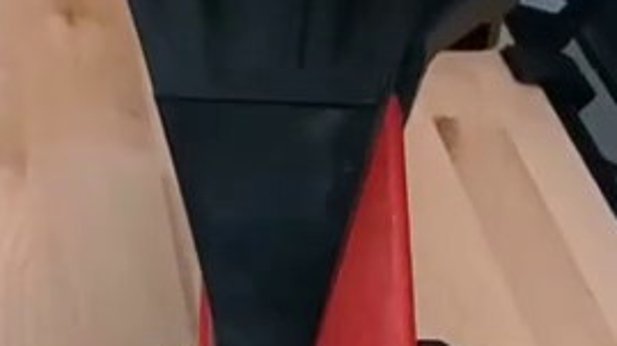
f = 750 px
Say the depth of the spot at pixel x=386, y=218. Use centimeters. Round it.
10
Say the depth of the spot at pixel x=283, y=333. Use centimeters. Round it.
9
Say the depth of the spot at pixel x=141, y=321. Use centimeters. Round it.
22
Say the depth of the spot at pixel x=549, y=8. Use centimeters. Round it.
67
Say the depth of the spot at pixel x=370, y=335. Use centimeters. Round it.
10
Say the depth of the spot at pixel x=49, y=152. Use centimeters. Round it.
24
